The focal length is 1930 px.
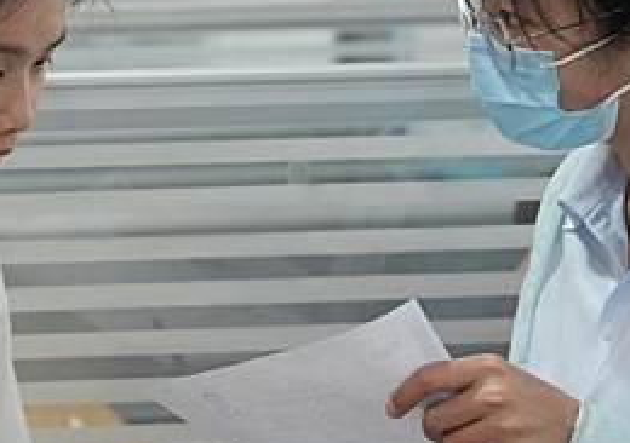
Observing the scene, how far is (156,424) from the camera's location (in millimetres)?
2115

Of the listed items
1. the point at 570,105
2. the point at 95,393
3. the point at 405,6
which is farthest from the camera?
the point at 405,6

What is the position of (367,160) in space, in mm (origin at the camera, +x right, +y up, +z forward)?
(58, 68, 2162)

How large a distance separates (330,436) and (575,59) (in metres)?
0.42

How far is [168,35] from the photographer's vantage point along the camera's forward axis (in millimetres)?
5030

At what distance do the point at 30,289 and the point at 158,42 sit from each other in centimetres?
313

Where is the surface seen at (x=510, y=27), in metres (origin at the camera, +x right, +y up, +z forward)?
(0.18, 0.18, 1.75)

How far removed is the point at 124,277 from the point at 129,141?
0.15 metres

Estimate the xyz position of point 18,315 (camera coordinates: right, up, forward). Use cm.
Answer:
(-33, -10, 211)

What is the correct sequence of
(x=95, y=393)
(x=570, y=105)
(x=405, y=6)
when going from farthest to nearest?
(x=405, y=6) > (x=95, y=393) > (x=570, y=105)

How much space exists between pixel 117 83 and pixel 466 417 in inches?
31.7

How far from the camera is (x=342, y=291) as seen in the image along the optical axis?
212 cm

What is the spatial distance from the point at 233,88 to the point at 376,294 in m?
0.28

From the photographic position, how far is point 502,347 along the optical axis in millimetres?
2162

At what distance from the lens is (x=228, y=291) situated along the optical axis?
2.11 m

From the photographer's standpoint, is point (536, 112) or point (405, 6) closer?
point (536, 112)

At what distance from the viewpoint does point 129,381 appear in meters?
2.11

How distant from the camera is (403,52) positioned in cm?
462

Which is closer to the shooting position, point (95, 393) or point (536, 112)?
point (536, 112)

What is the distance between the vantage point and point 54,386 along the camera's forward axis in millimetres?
2107

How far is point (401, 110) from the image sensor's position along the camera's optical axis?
2158 mm

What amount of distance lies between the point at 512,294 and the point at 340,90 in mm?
297
